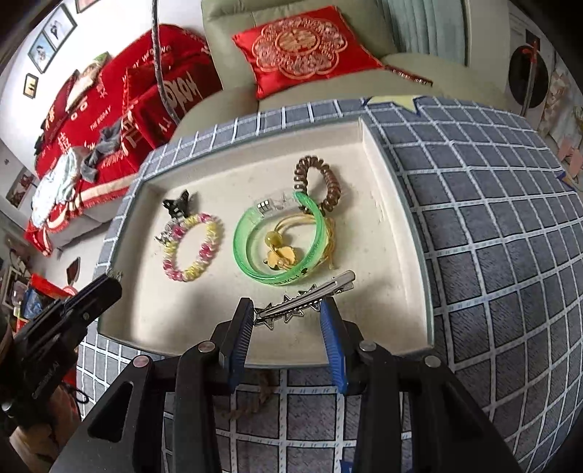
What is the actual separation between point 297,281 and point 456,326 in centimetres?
12.4

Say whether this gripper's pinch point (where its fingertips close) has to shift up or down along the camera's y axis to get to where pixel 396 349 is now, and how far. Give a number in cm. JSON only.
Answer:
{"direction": "down", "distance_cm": 3.0}

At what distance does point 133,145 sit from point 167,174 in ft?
2.08

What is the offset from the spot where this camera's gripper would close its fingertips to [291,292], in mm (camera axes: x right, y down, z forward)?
(3, -4, 32)

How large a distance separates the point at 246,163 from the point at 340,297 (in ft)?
0.59

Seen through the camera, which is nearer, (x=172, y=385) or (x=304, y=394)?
(x=172, y=385)

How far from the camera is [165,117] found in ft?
2.00

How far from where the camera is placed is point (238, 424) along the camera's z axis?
4.97 inches

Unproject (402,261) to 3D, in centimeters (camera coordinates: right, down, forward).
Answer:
(8.4, 1.0, 14.6)

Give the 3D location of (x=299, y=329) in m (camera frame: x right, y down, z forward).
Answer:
(0.010, 0.056, 0.148)

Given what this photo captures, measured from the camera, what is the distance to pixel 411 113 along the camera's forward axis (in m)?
0.22

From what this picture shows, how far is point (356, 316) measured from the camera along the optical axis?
14.2cm

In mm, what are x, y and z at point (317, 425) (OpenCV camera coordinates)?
(22, 118, 114)

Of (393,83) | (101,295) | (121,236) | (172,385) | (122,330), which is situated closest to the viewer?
(172,385)

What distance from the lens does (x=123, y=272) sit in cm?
21.3

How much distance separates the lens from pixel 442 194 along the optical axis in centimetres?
16.2

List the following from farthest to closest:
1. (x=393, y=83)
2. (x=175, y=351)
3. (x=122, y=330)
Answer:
(x=393, y=83), (x=122, y=330), (x=175, y=351)

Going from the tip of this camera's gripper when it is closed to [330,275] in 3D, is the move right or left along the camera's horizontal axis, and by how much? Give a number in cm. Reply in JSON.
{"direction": "right", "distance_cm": 3.1}

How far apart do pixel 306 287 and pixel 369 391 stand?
0.11 metres

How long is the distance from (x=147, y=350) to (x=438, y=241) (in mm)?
246

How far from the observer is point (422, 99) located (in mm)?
229

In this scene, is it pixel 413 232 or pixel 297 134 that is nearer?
pixel 413 232

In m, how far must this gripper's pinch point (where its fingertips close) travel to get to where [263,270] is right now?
0.05

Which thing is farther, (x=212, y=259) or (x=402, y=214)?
(x=212, y=259)

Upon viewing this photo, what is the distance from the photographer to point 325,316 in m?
0.10

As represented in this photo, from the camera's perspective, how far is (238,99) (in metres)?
0.57

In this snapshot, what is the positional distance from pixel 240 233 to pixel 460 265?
180 mm
